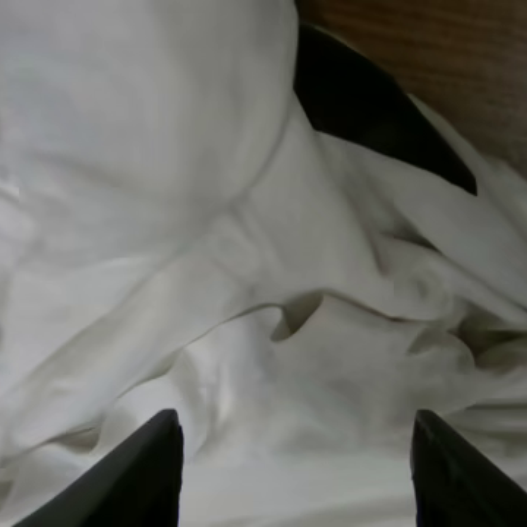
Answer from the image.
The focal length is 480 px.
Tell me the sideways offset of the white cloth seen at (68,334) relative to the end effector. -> 67 millimeters to the left.
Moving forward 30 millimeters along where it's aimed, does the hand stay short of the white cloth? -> Yes.
